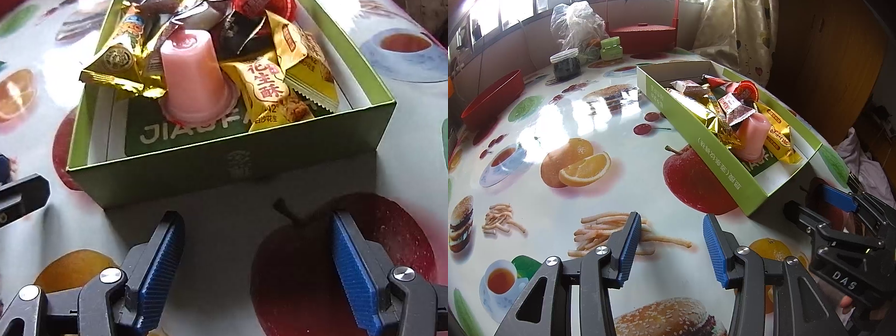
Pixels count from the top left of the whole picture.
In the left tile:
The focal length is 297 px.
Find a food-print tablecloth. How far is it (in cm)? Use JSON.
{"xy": [422, 177], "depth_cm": 13.6}
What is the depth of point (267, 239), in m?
0.12
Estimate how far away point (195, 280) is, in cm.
11.2
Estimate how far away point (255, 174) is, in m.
0.14
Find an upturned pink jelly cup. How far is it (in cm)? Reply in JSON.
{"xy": [194, 74], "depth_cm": 14.6}
